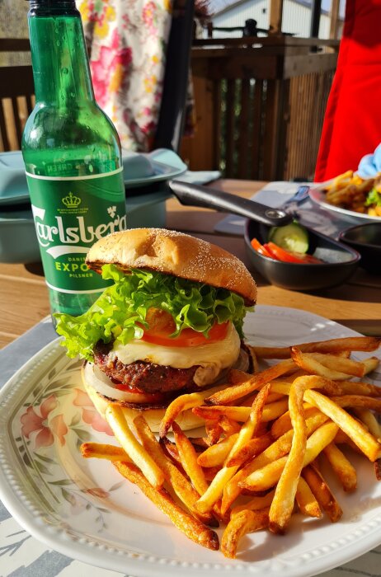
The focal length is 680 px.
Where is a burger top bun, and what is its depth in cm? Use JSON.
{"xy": [173, 258], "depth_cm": 43.9}
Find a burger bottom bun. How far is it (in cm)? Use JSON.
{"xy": [158, 413], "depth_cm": 44.7}
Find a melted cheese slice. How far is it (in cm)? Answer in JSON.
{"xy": [185, 356], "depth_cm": 46.0}
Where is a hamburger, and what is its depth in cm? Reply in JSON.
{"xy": [160, 321], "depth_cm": 46.6}
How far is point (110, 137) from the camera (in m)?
0.52
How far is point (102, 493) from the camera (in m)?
0.41
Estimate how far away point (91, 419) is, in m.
0.47
